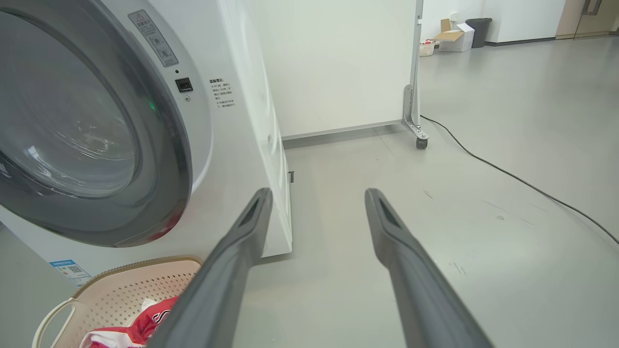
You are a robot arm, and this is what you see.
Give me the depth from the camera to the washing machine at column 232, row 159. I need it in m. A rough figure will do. 0.42 m from the camera.
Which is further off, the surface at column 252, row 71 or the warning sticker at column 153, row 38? The surface at column 252, row 71 is further away.
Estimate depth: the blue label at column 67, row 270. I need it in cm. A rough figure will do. Around 54 cm.
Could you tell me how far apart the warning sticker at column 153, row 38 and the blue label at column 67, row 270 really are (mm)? Close to 593 mm.
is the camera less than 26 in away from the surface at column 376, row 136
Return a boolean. false
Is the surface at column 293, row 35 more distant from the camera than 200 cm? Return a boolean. false
